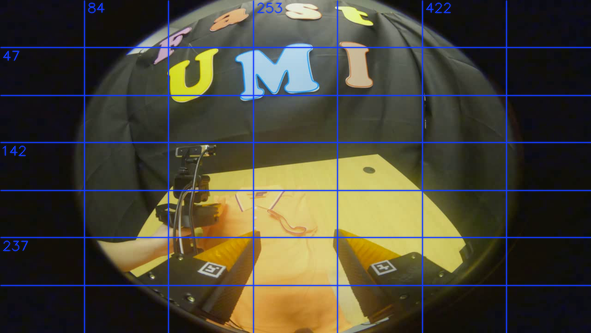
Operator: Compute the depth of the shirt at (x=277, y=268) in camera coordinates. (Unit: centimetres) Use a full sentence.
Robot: From where the picture was taken, the shirt at (x=277, y=268) is about 26.3 centimetres away.
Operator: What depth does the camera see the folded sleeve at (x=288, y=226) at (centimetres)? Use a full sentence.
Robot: From where the picture was taken, the folded sleeve at (x=288, y=226) is about 36.8 centimetres away.
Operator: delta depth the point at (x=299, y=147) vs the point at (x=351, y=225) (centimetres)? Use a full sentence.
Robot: The additional distance from the camera to the point at (x=299, y=147), beyond the point at (x=351, y=225), is 32.6 centimetres.
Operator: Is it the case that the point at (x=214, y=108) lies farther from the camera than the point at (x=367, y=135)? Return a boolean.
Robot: false
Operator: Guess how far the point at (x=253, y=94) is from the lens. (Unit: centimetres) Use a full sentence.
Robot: Looking through the camera, the point at (x=253, y=94) is about 54.2 centimetres away.
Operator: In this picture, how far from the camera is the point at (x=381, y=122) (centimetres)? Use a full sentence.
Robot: The depth of the point at (x=381, y=122) is 63.2 centimetres.
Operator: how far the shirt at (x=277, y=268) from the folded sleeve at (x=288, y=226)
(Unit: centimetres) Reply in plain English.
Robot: Straight-line distance, the shirt at (x=277, y=268) to the folded sleeve at (x=288, y=226): 13.7 centimetres.
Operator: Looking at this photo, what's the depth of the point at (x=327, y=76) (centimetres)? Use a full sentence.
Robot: The point at (x=327, y=76) sits 51.3 centimetres from the camera.
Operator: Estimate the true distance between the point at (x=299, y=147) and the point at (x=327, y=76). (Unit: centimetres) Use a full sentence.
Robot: The direct distance between the point at (x=299, y=147) and the point at (x=327, y=76) works out to 41.3 centimetres.
